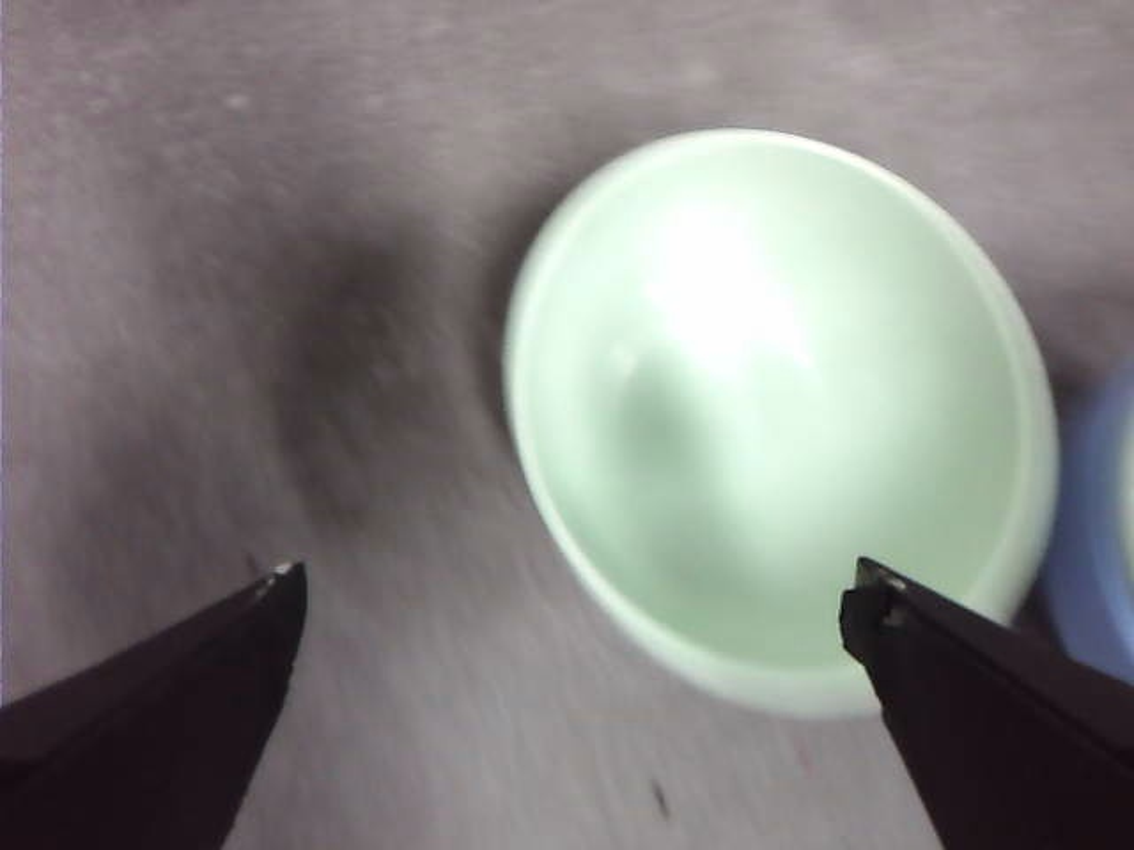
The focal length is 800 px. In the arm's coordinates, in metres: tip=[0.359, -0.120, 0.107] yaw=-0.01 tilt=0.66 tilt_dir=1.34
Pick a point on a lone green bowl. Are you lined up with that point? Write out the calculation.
Lone green bowl: at (762, 388)
Where the gripper would land if it went straight down: (521, 620)
Offset right in the image ≈ 0.073 m
Offset up in the image ≈ 0.071 m
Image right, in the arm's axes = (cos(yaw), sin(yaw)) = (cos(-0.01), sin(-0.01)) = (1.000, -0.010)
Image up, in the arm's axes = (-sin(yaw), cos(yaw)) = (0.010, 1.000)
Move = offset right × image right + offset up × image up = 0.073 × (1.000, -0.010) + 0.071 × (0.010, 1.000) = (0.074, 0.070) m
New position = tip + move = (0.359, -0.120) + (0.074, 0.070) = (0.433, -0.050) m
Distance to move = √(0.074² + 0.070²) = 0.102 m
Lined up (within 0.02 m)? 0.102 ≥ 0.02, so no
